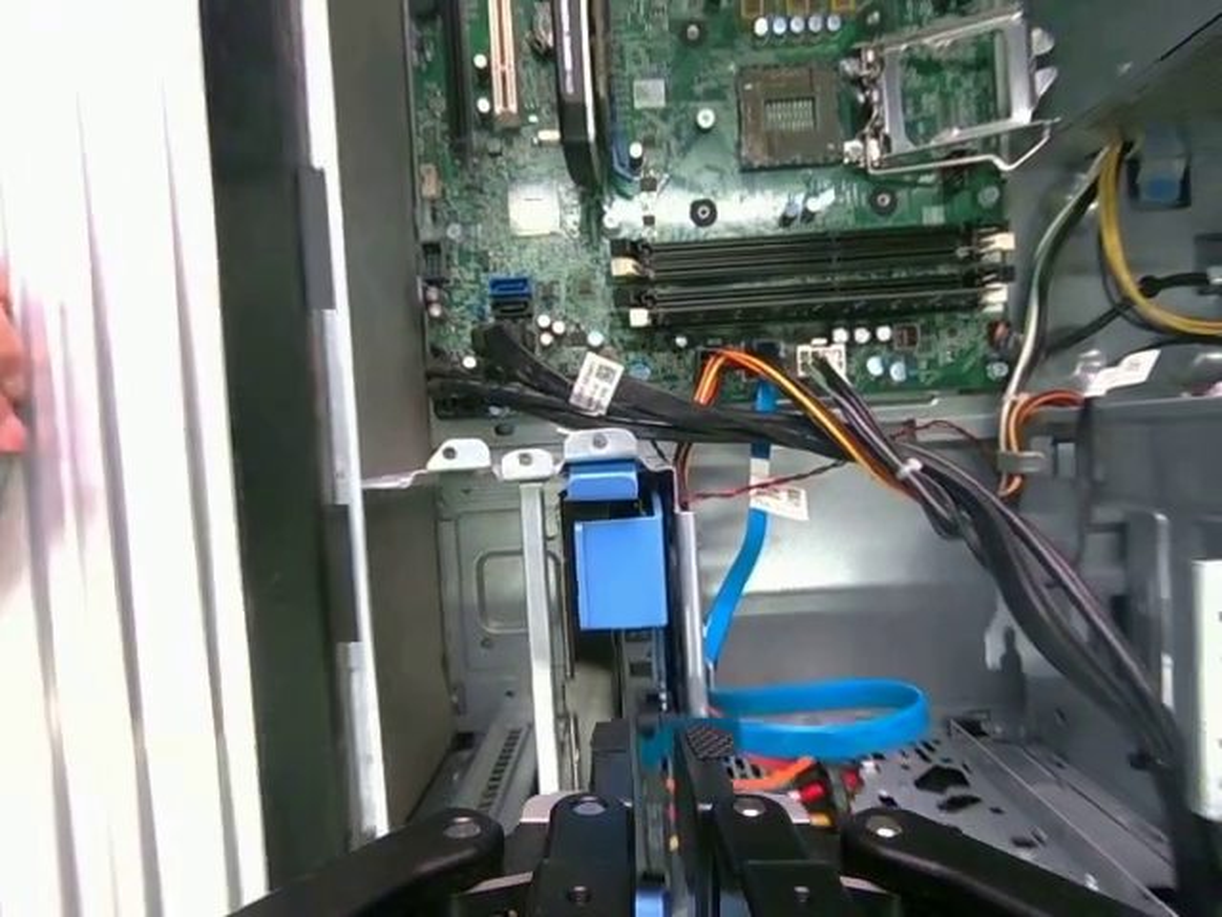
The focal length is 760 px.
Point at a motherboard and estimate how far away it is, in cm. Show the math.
Location: (642, 191)
Edges: (417, 198), (1003, 198)
Apparent span = 1003 - 417 = 586 px
Real span ~ 24.5 cm
Depth = focal length * real span / apparent span = 760 * 24.5 / 586 = 31.8 cm
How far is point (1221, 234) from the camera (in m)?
0.320
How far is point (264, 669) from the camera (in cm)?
16.9
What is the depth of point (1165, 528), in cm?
23.0
